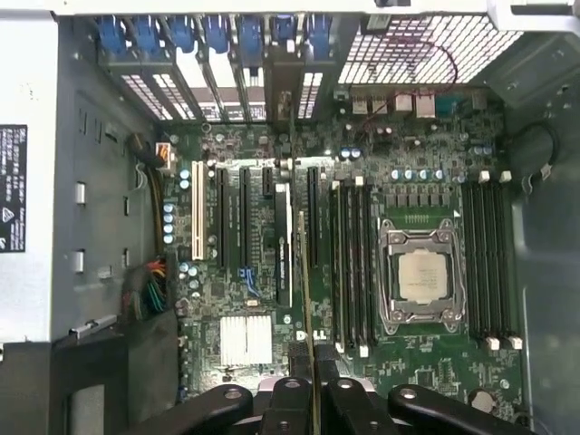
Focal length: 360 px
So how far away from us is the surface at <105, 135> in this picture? 9.1 inches.
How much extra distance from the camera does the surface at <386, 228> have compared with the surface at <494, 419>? 9.1 inches.
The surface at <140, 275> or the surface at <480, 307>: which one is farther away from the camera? The surface at <480, 307>.
